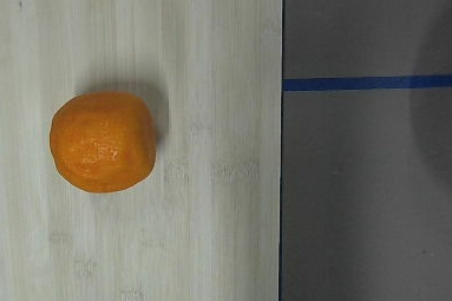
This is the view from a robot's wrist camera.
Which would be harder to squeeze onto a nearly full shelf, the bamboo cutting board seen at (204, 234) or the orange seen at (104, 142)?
The bamboo cutting board
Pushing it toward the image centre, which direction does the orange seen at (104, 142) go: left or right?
Right
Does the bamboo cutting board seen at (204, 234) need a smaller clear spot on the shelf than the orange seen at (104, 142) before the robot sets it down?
No
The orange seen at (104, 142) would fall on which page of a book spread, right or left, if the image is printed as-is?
Left
